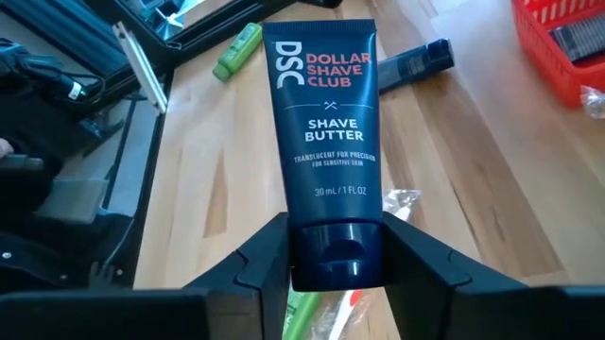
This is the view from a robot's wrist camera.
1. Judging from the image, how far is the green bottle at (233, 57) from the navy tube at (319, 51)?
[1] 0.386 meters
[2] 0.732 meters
1
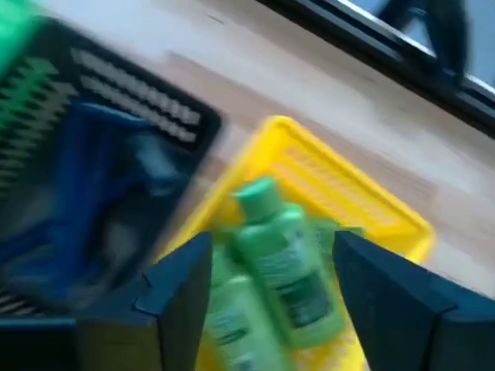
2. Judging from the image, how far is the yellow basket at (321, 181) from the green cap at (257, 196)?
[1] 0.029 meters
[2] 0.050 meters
2
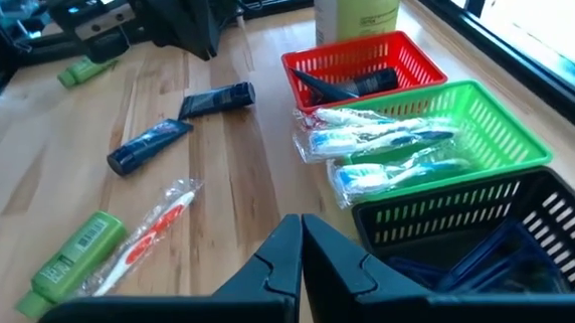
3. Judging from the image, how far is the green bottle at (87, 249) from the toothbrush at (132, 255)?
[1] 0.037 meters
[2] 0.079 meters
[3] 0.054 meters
1
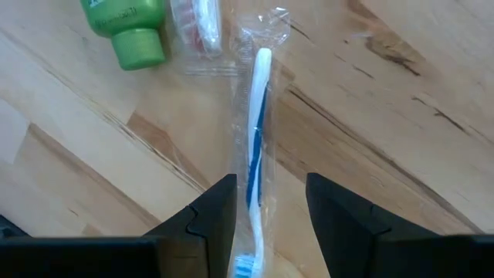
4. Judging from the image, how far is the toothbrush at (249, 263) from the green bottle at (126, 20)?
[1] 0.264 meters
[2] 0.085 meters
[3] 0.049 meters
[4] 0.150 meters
4
